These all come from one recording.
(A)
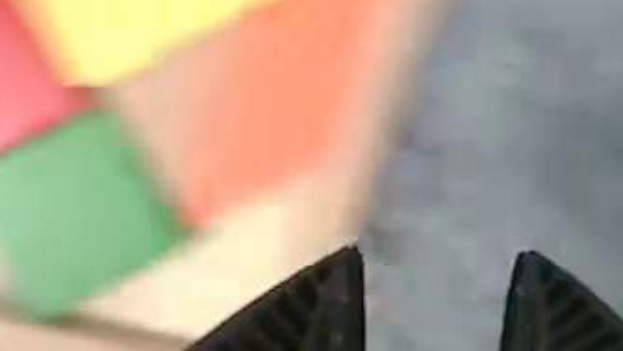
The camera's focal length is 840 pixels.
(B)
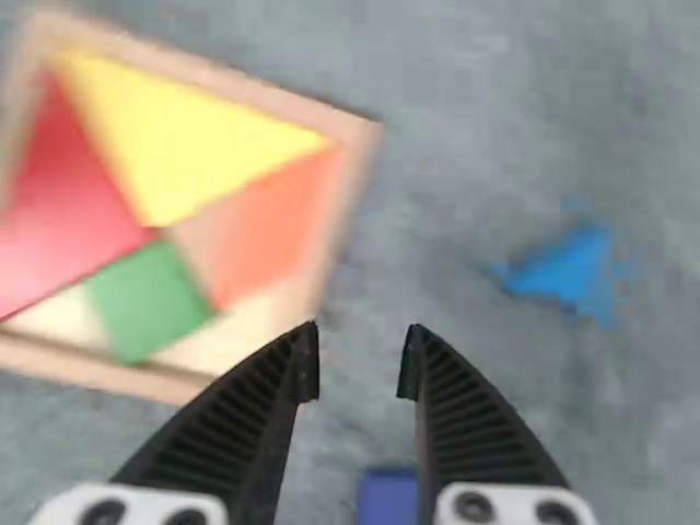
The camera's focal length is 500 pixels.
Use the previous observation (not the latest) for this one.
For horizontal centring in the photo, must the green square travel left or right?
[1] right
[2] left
1
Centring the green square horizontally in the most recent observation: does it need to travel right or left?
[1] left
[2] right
2
